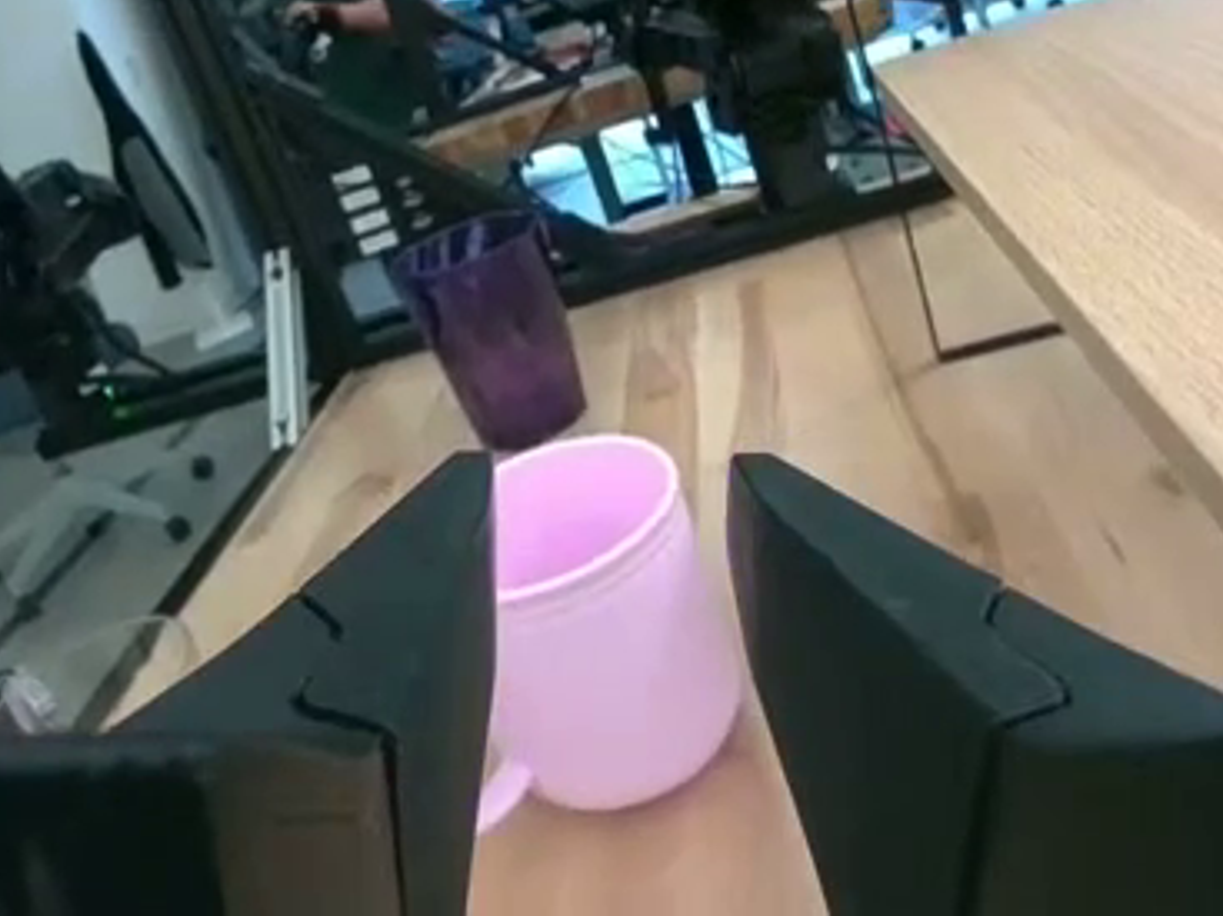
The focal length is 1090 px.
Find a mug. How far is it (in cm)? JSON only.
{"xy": [591, 601], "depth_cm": 29.7}
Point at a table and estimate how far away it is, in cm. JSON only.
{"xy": [841, 418], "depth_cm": 50.8}
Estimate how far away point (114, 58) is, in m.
4.42
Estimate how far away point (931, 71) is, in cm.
43.5
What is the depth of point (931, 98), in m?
0.40
